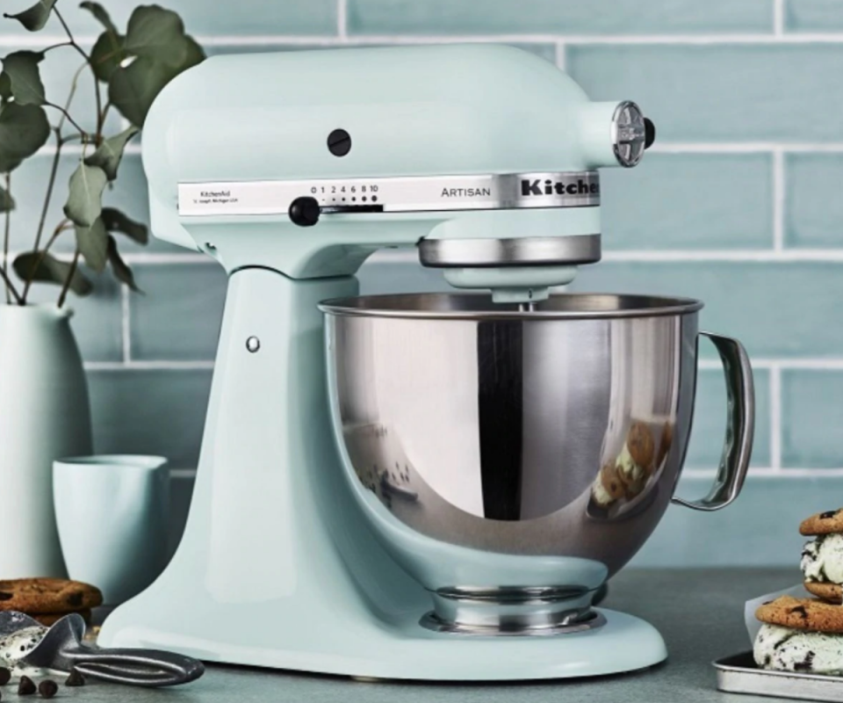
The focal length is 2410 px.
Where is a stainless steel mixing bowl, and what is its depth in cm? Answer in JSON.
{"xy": [521, 438], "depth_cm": 133.5}
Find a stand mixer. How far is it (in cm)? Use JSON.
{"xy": [416, 387], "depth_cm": 134.8}
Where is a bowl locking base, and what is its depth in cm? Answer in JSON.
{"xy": [512, 611], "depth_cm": 138.7}
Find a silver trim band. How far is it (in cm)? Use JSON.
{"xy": [392, 195], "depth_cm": 138.7}
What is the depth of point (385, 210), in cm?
139.2
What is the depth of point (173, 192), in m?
1.449
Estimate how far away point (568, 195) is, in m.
1.362
